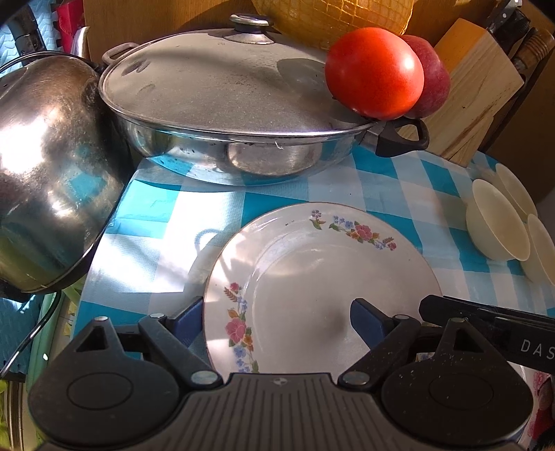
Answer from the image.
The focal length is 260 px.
Q: Of pixel <427, 280> and pixel <350, 345>, which has the smaller depth?
A: pixel <350, 345>
Q: Compute the depth of pixel <204, 354> in camera coordinates.
A: approximately 13.8 centimetres
Q: From the camera, how far is pixel <225, 355>?
A: approximately 13.1 centimetres
Q: how far apart pixel <350, 345> and pixel <427, 280>
A: approximately 8.4 centimetres
